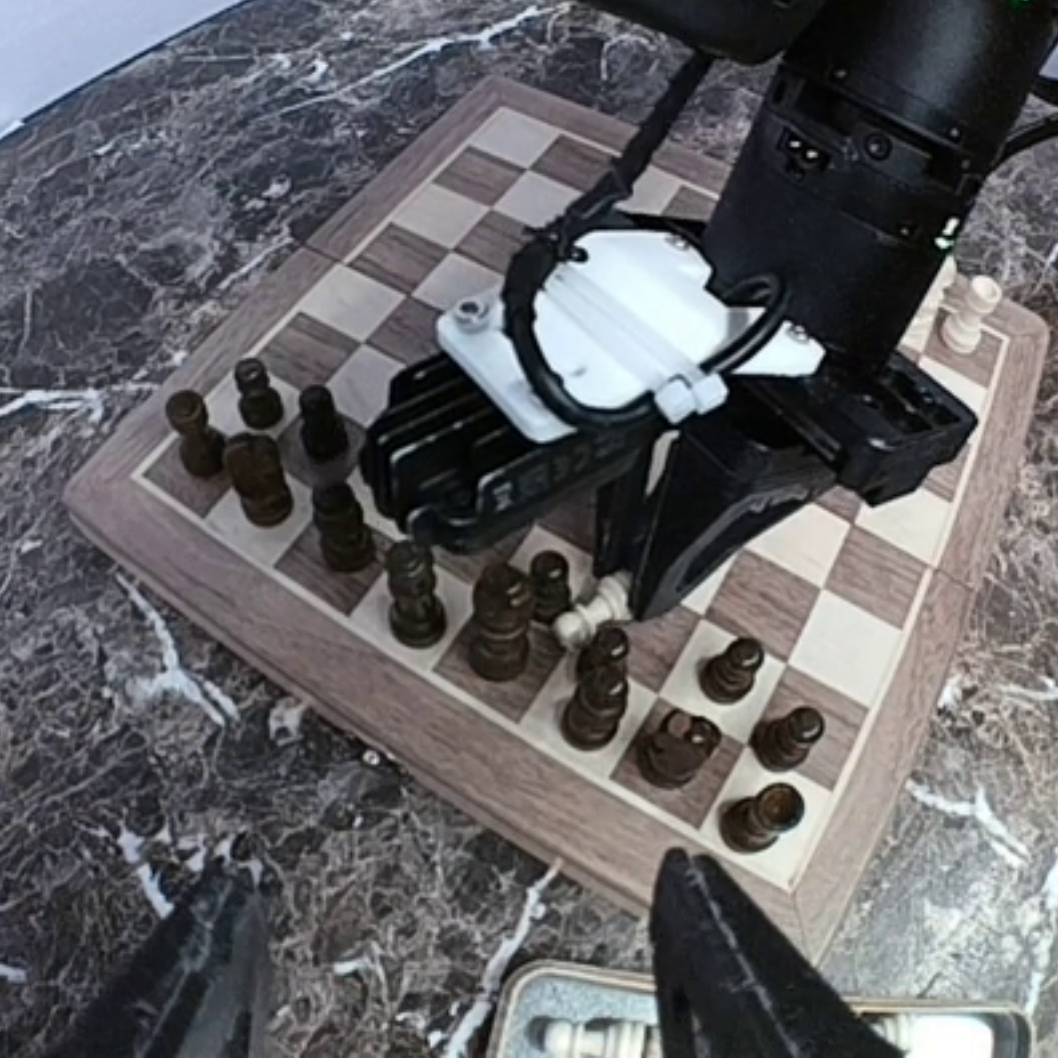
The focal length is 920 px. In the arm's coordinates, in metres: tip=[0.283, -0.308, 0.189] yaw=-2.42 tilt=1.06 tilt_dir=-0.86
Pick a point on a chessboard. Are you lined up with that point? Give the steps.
Chessboard: at (850, 591)
Where the gripper would land, going straight down: (457, 974)
Offset right in the picture ≈ 0.130 m
Offset up in the picture ≈ 0.107 m
Picture right, in the arm's axes = (cos(yaw), sin(yaw)) = (cos(-2.42), sin(-2.42)) = (-0.751, -0.661)
Picture up, in the arm's axes = (-sin(yaw), cos(yaw)) = (0.661, -0.751)
Move = offset right · picture right + offset up · picture up = 0.130 · (-0.751, -0.661) + 0.107 · (0.661, -0.751) = (-0.027, -0.166) m
Target = tip + move = (0.283, -0.308) + (-0.027, -0.166) = (0.256, -0.474) m
Distance to move = √((-0.027)² + (-0.166)²) = 0.168 m
Lined up (within 0.02 m)? 0.168 ≥ 0.02, so no
